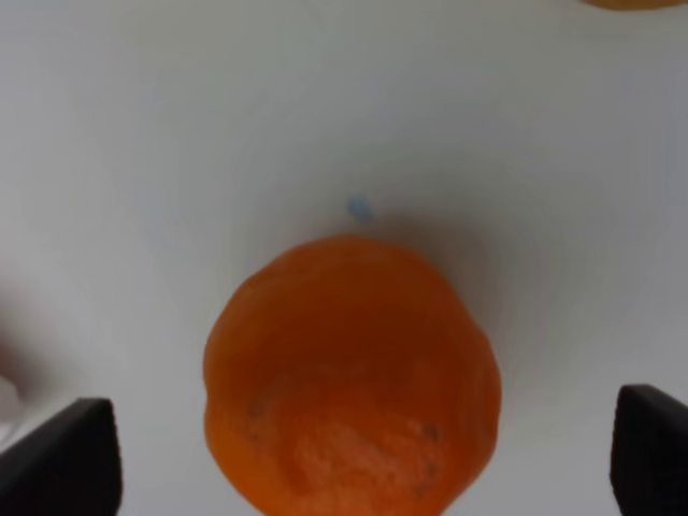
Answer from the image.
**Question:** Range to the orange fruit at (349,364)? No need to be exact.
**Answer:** Somewhere near 14 centimetres.

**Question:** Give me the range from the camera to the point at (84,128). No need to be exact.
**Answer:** It's 20 centimetres away.

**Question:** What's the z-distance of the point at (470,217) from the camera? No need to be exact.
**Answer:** It's 19 centimetres away.

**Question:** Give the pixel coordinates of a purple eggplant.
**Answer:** No purple eggplant in view, so I can't say.

